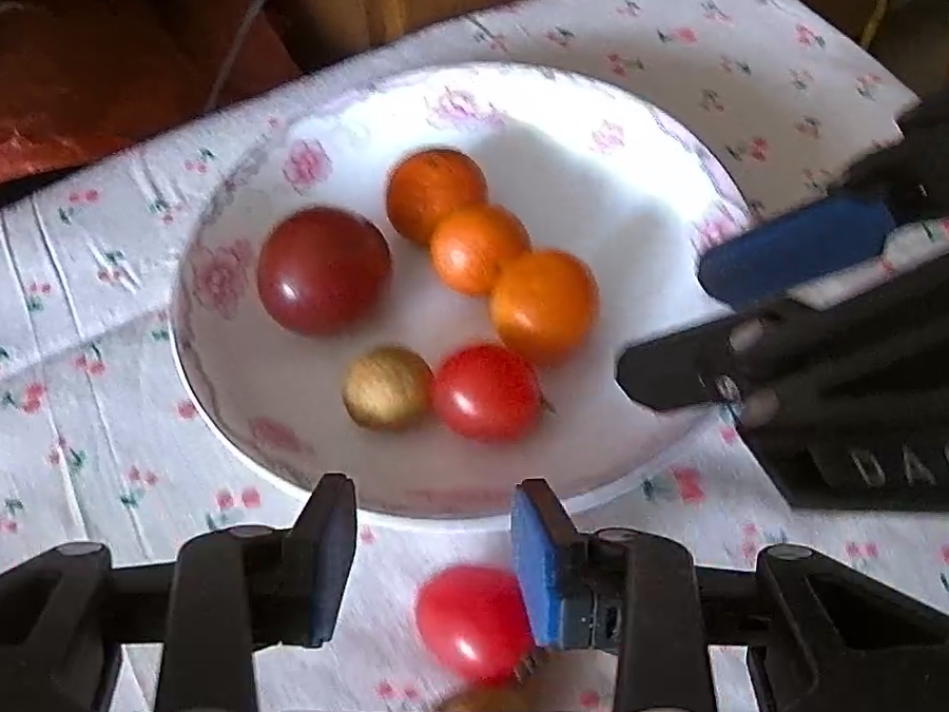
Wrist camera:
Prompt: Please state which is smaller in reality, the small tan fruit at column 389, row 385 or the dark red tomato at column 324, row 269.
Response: the small tan fruit

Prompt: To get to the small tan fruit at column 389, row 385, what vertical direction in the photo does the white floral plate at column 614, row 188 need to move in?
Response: down

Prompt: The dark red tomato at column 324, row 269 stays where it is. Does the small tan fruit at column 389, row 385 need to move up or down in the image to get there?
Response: up

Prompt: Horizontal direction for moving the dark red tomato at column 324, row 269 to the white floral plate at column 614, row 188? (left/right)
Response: right

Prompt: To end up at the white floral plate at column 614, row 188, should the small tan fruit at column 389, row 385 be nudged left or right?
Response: right

